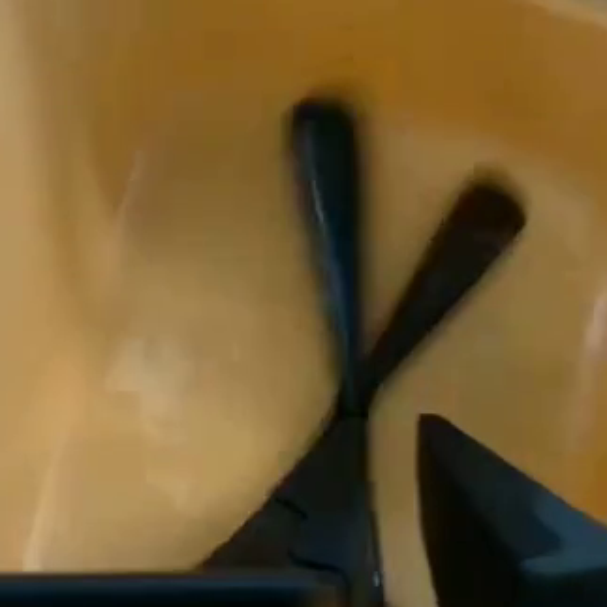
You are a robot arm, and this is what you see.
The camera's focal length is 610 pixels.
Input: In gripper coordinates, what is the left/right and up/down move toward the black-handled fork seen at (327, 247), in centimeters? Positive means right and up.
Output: (-1.2, 2.6)
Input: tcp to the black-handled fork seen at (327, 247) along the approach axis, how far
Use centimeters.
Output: 4.1
